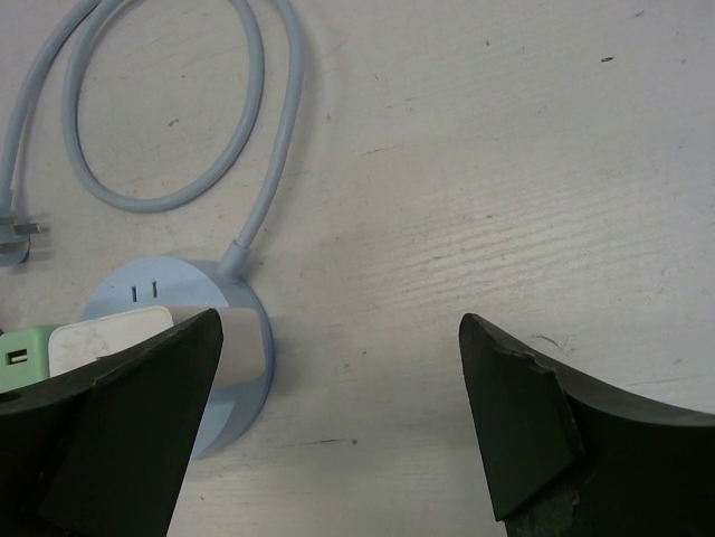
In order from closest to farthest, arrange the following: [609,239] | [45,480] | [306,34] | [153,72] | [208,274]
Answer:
1. [45,480]
2. [609,239]
3. [208,274]
4. [306,34]
5. [153,72]

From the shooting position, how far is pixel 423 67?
0.21 meters

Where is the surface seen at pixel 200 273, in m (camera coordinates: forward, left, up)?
(0.202, 0.073, 0.001)

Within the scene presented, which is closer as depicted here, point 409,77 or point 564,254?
point 564,254

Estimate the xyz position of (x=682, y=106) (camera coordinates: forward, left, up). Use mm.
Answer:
(175, -131, 68)

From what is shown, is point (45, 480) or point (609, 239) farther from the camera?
point (609, 239)

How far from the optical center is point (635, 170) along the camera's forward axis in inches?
7.02

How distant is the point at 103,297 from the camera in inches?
8.61

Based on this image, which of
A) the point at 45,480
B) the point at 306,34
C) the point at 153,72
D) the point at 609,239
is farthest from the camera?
the point at 153,72

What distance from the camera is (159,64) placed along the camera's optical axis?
25.9 centimetres

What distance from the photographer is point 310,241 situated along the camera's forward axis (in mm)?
219

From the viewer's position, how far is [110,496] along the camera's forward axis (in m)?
0.08

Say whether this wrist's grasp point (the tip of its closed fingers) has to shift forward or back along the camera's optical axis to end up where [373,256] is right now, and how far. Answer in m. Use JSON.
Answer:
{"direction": "forward", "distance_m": 0.059}

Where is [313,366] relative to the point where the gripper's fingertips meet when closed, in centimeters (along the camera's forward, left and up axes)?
(6.3, 1.5, -2.8)

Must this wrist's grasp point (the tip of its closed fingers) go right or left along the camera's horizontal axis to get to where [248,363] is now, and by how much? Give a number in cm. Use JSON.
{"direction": "left", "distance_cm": 3.9}

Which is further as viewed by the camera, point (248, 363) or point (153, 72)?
point (153, 72)

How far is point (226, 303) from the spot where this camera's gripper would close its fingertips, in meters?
0.07

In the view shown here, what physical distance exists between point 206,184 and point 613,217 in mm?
198

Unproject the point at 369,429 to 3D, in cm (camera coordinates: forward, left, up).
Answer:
(20.1, -0.5, -7.1)

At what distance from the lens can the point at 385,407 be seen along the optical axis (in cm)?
20.0

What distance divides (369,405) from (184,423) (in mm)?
100

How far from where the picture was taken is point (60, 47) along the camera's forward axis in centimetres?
28.5

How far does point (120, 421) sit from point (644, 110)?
8.42 inches

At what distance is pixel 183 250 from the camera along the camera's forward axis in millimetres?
242

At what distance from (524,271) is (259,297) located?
0.13 meters

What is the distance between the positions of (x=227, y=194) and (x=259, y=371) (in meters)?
0.10

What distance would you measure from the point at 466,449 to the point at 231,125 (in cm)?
20.2
